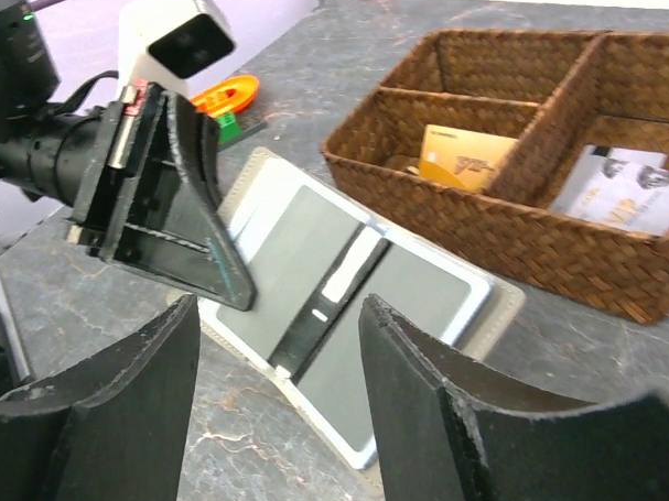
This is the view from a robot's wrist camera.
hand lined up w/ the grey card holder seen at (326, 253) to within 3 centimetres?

No.

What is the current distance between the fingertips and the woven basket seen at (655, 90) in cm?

38.9 centimetres, roughly.

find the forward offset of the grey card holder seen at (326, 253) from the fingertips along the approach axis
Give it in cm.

About 6.6 centimetres along the axis.

